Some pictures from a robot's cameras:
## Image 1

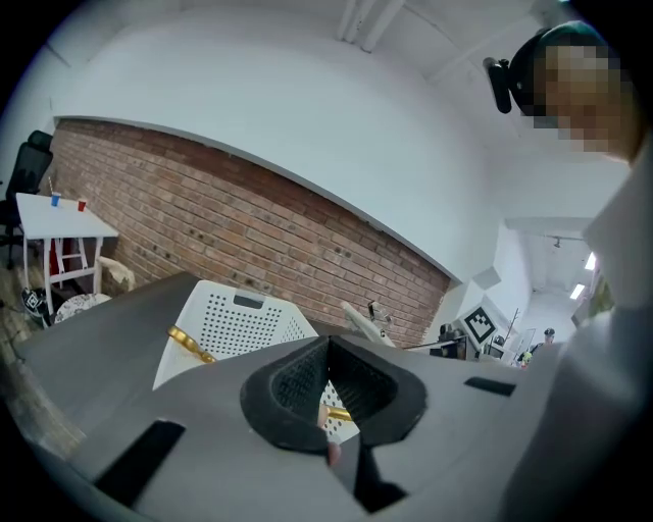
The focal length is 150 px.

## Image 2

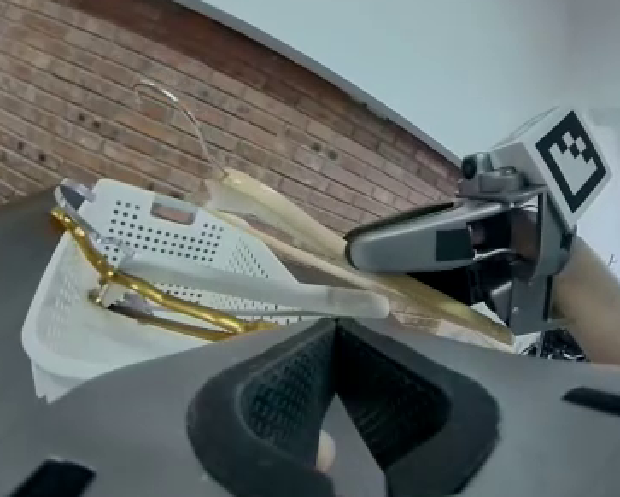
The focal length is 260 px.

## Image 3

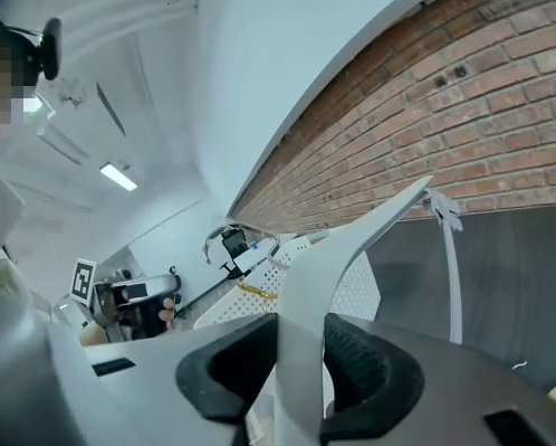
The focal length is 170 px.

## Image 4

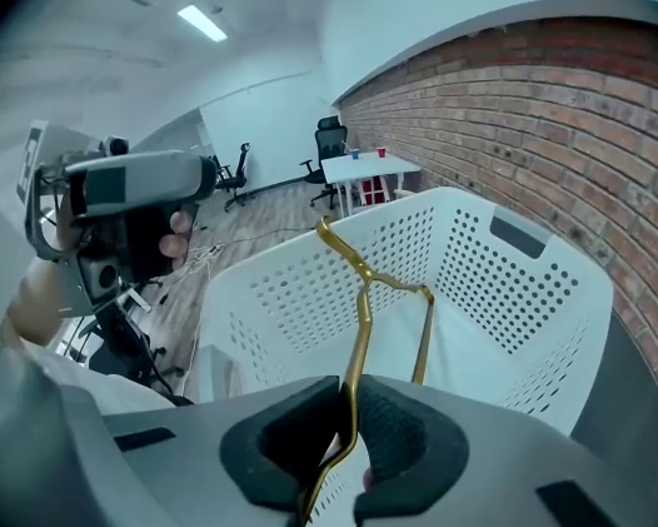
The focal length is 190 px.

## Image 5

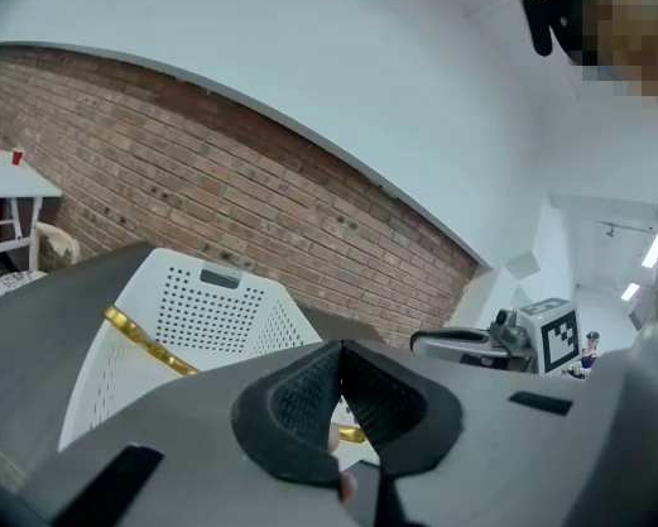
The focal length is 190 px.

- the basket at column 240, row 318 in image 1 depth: 36 centimetres
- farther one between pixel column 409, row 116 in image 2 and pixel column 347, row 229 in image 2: Pixel column 347, row 229 in image 2
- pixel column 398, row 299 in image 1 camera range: 106 centimetres
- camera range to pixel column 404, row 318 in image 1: 110 centimetres
